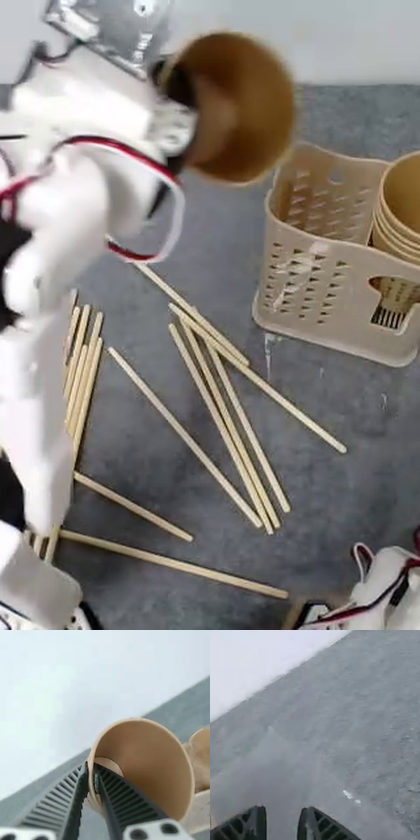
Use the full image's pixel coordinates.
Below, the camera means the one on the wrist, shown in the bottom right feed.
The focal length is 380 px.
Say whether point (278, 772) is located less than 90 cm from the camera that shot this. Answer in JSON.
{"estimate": true}
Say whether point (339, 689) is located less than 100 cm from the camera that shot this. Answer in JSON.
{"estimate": true}
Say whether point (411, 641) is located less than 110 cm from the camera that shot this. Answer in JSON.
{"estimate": true}
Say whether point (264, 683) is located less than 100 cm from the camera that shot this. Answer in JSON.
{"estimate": true}
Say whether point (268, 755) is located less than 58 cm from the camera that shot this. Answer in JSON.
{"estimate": true}
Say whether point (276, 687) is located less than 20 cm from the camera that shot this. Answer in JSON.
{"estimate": false}
